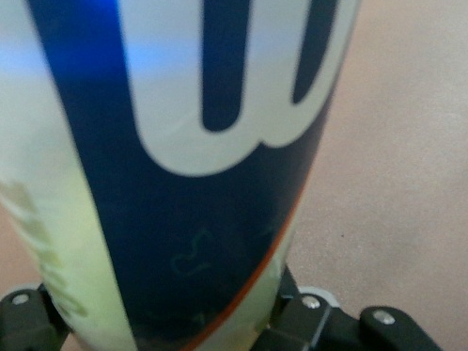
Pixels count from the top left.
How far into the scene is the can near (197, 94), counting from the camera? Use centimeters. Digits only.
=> 6.2
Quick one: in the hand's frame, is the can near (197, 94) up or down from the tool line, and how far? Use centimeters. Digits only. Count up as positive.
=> 7.8
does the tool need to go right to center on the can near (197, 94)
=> Yes.
